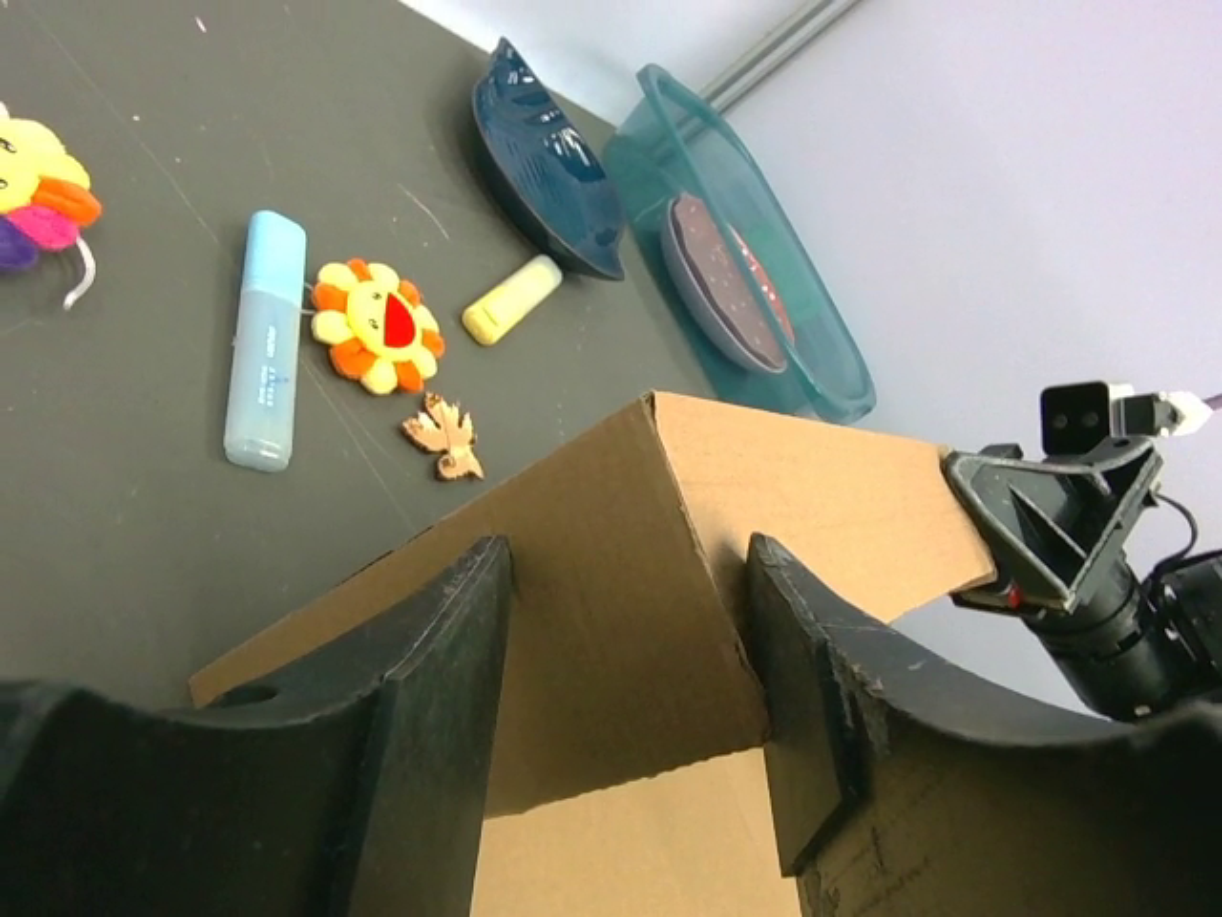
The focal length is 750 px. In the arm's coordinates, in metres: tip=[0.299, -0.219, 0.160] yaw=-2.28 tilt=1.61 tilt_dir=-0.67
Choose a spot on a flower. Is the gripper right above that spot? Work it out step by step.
Flower: at (375, 323)
Going straight down, the gripper lands at: (625, 555)
Error right in the picture ~ -0.019 m
Error up in the picture ~ 0.180 m
Picture right, in the arm's axes = (cos(yaw), sin(yaw)) = (cos(-2.28), sin(-2.28)) = (-0.651, -0.759)
Picture up, in the arm's axes = (-sin(yaw), cos(yaw)) = (0.759, -0.651)
Move = error right * picture right + error up * picture up = -0.019 * (-0.651, -0.759) + 0.180 * (0.759, -0.651) = (0.149, -0.103) m
Target = tip + move = (0.299, -0.219) + (0.149, -0.103) = (0.448, -0.322) m
Distance to move = sqrt(0.149**2 + (-0.103)**2) = 0.181 m
Lined up (within 0.02 m)? 0.181 >= 0.02, so no
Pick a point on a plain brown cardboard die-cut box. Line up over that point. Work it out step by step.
Plain brown cardboard die-cut box: at (625, 807)
Going straight down, the gripper lands at: (625, 555)
Error right in the picture ~ 0.175 m
Error up in the picture ~ 0.030 m (measured in the arm's xy plane; from this camera angle, the point appears below the landing spot)
Picture right, in the arm's axes = (cos(yaw), sin(yaw)) = (cos(-2.28), sin(-2.28)) = (-0.651, -0.759)
Picture up, in the arm's axes = (-sin(yaw), cos(yaw)) = (0.759, -0.651)
Move = error right * picture right + error up * picture up = 0.175 * (-0.651, -0.759) + 0.030 * (0.759, -0.651) = (-0.091, -0.152) m
Target = tip + move = (0.299, -0.219) + (-0.091, -0.152) = (0.208, -0.371) m
Distance to move = sqrt((-0.091)**2 + (-0.152)**2) = 0.177 m
Lined up to begin with (within 0.02 m)? 0.177 >= 0.02, so no
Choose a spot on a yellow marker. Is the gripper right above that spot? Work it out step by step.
Yellow marker: at (506, 304)
Going straight down, the gripper lands at: (625, 555)
Error right in the picture ~ 0.048 m (measured in the arm's xy plane; from this camera angle, the point appears left of the landing spot)
Error up in the picture ~ 0.271 m
Picture right, in the arm's axes = (cos(yaw), sin(yaw)) = (cos(-2.28), sin(-2.28)) = (-0.651, -0.759)
Picture up, in the arm's axes = (-sin(yaw), cos(yaw)) = (0.759, -0.651)
Move = error right * picture right + error up * picture up = 0.048 * (-0.651, -0.759) + 0.271 * (0.759, -0.651) = (0.174, -0.213) m
Target = tip + move = (0.299, -0.219) + (0.174, -0.213) = (0.473, -0.432) m
Distance to move = sqrt(0.174**2 + (-0.213)**2) = 0.275 m
Lined up (within 0.02 m)? 0.275 >= 0.02, so no
